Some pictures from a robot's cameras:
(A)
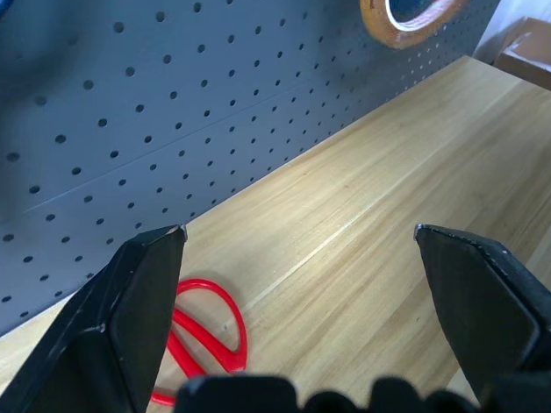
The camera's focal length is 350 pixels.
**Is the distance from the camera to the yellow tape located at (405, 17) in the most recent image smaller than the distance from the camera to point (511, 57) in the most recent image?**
yep

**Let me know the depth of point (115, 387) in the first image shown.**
6.4 cm

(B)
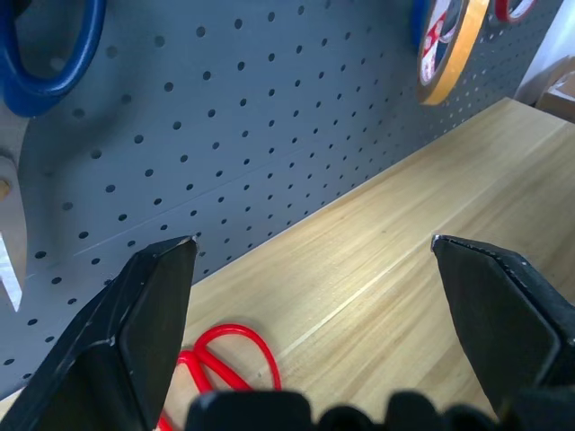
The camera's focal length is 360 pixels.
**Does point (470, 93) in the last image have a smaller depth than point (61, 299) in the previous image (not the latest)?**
nope

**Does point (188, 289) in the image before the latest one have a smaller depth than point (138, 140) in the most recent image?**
nope

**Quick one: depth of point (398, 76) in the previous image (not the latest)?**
44.2 cm

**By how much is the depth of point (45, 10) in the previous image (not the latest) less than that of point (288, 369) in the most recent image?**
11.8 cm

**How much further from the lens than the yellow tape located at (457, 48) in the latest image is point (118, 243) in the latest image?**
4.9 cm

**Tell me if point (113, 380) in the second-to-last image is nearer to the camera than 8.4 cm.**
yep

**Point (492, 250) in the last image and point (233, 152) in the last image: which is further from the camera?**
point (233, 152) in the last image

